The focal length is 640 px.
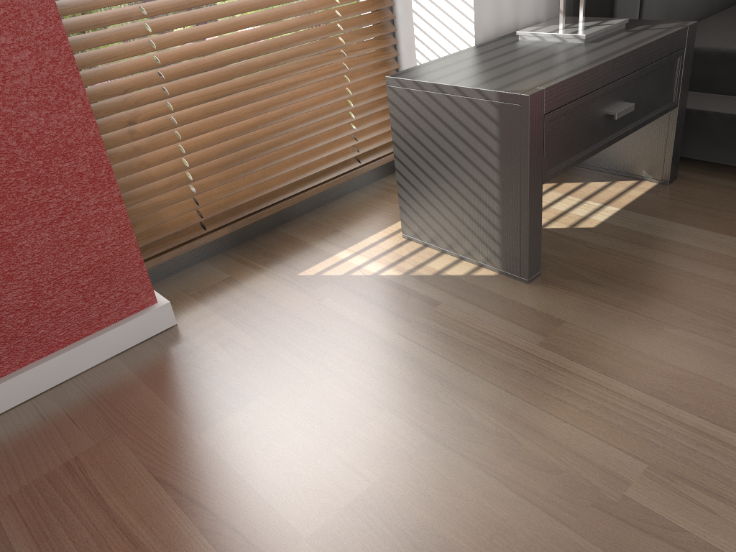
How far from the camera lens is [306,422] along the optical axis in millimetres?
1126

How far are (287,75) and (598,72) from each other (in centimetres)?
77

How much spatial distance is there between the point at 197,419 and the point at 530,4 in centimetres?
146

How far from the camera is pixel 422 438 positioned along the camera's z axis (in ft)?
3.48

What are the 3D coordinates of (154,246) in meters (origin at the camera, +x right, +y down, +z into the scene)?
(-0.53, -0.07, 1.58)

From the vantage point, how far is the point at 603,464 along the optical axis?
3.17ft

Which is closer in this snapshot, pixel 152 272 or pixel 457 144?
pixel 457 144

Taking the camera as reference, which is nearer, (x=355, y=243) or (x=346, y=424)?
(x=346, y=424)

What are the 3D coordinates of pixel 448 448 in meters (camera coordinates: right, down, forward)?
(0.13, 0.28, 1.03)

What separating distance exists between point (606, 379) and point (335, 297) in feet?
2.04

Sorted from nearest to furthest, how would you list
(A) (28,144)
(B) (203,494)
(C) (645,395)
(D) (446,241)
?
(B) (203,494) → (C) (645,395) → (A) (28,144) → (D) (446,241)

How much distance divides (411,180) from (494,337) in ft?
1.60

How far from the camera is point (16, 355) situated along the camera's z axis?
4.12ft

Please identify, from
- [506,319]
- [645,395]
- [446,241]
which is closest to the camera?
[645,395]

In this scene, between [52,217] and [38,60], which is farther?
[52,217]

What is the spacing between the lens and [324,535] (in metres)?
0.92

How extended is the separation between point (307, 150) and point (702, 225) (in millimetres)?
1038

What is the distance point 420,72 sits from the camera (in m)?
1.47

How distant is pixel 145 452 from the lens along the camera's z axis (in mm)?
1110

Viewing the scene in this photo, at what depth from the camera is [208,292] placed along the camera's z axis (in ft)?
5.14

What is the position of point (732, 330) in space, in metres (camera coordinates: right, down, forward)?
(0.69, 0.10, 1.20)

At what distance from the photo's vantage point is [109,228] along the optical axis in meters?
1.30

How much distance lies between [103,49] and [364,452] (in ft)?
3.32
